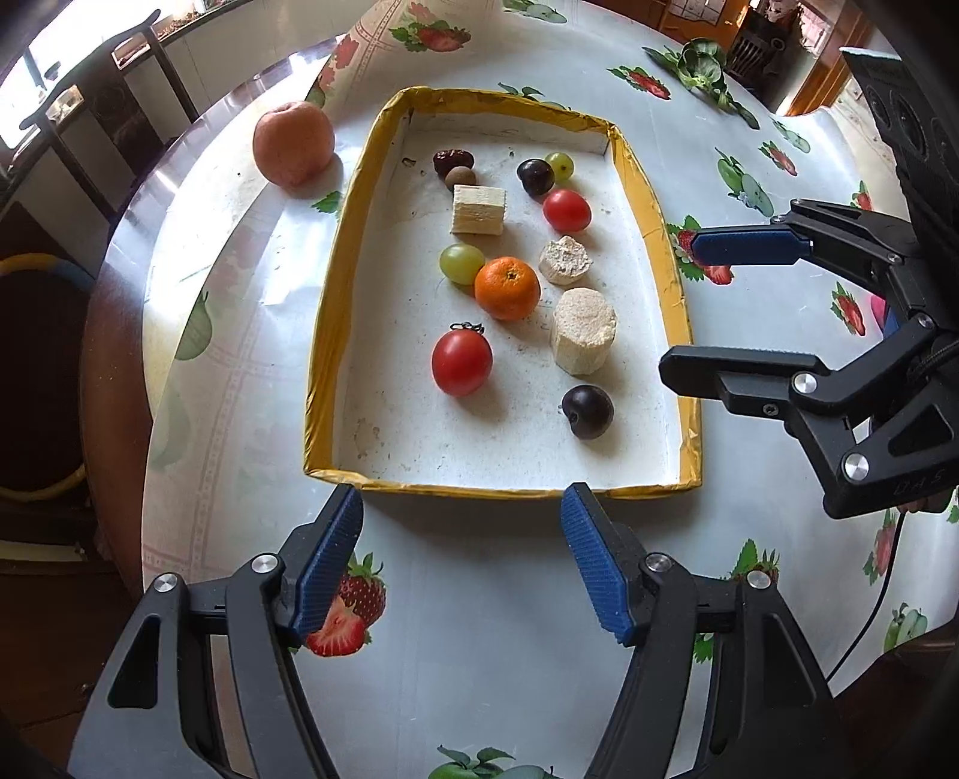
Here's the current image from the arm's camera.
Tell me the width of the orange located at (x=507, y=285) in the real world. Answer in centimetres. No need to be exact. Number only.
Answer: 3
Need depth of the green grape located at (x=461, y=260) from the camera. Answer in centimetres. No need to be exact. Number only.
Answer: 20
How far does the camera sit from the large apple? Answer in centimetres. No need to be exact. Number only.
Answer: 20
